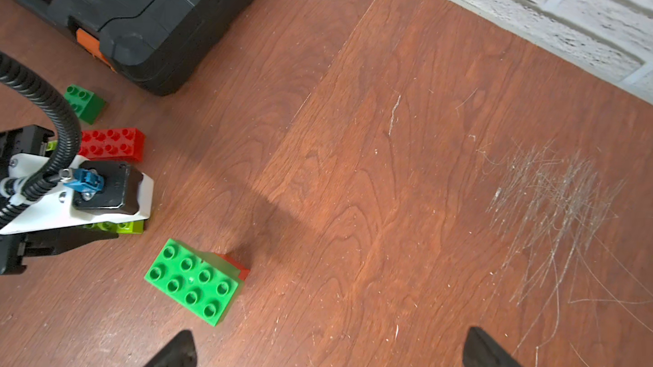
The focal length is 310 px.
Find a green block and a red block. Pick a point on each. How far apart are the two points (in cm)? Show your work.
Green block: pixel (202, 287), depth ≈ 22.5 cm
Red block: pixel (103, 143), depth ≈ 33.3 cm
Gap in the image plane ≈ 18.9 cm
Depth gap = 33.3 - 22.5 = 10.8 cm
Total distance = sqrt(gap in the image plane^2 + depth gap^2) = sqrt(18.9^2 + 10.8^2) = 21.8 cm
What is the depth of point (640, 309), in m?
0.32
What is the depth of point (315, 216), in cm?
33.3
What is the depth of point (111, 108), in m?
0.36
